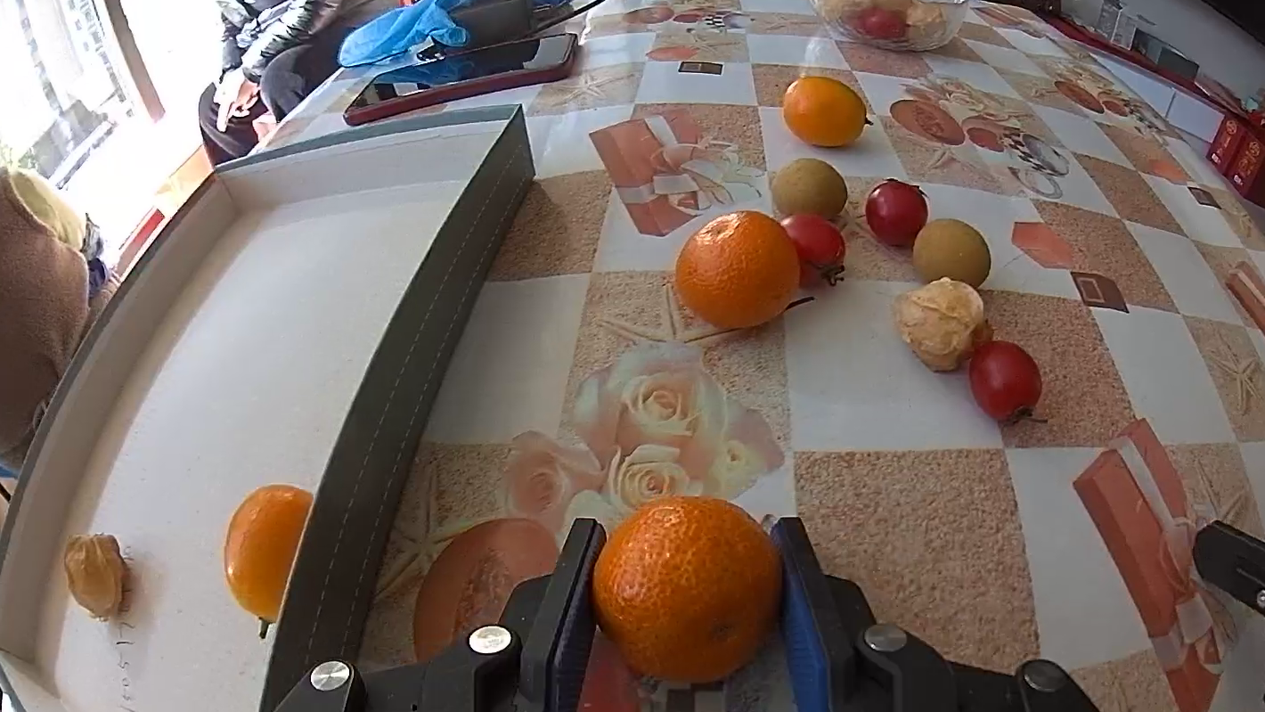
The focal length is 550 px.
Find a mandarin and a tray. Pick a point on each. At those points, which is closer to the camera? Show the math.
Mandarin: at (686, 589), depth ≈ 8.9 cm
Tray: at (285, 331), depth ≈ 17.3 cm
Depths: 8.9 < 17.3
Answer: mandarin
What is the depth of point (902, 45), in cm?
30.2
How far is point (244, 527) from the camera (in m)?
0.095
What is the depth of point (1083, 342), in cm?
16.0
